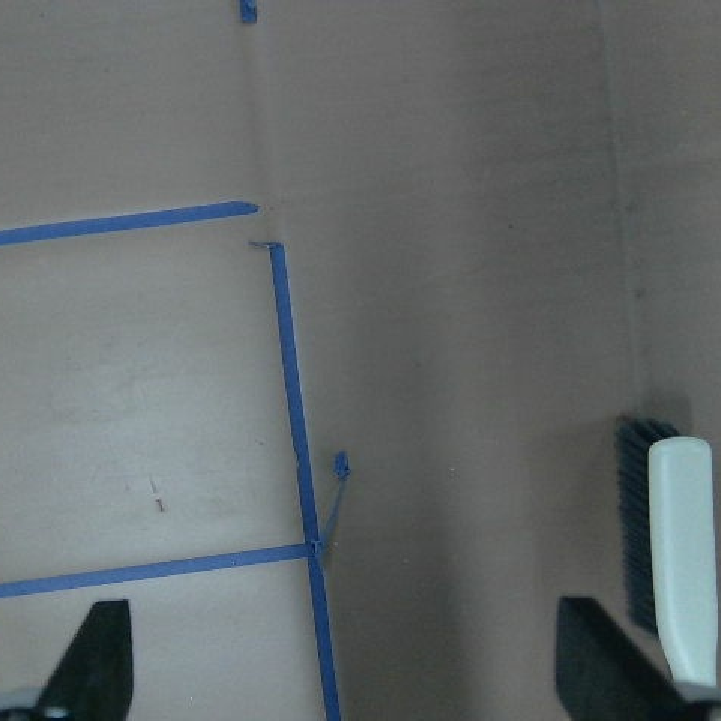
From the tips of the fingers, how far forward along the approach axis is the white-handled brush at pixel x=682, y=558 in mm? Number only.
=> 264
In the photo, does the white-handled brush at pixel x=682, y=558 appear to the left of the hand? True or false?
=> false
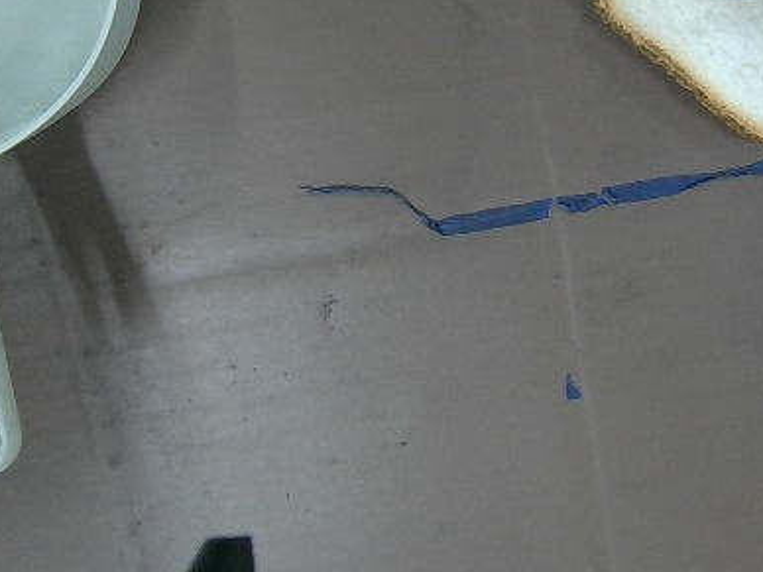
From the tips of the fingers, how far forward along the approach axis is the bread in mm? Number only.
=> 288
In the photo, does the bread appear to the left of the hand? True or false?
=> false
